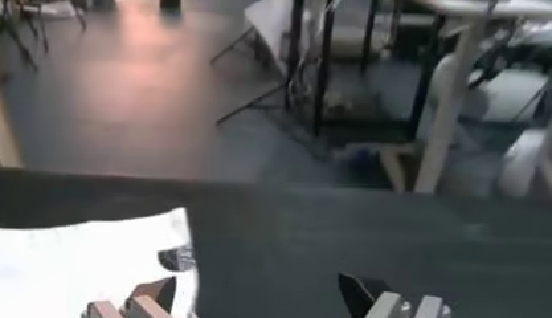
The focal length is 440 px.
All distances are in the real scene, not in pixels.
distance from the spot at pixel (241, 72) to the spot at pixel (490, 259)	2827 mm
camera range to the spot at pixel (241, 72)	3061 mm
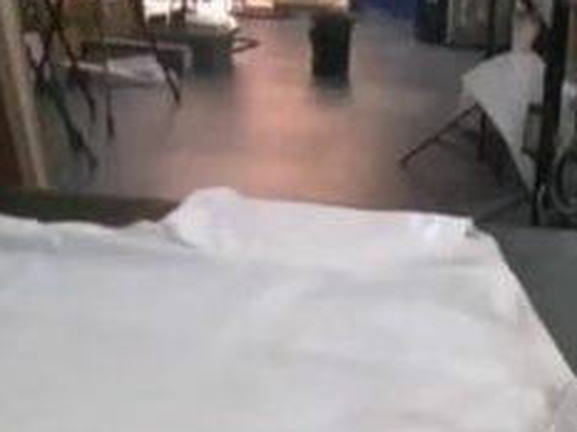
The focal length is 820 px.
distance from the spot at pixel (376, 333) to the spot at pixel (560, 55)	1953 mm
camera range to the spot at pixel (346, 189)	3114 mm
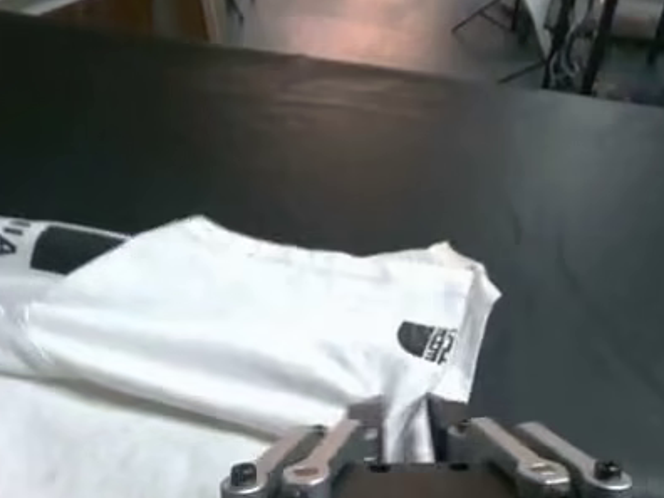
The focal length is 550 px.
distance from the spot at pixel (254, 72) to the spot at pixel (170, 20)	796 mm
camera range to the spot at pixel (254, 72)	561 mm
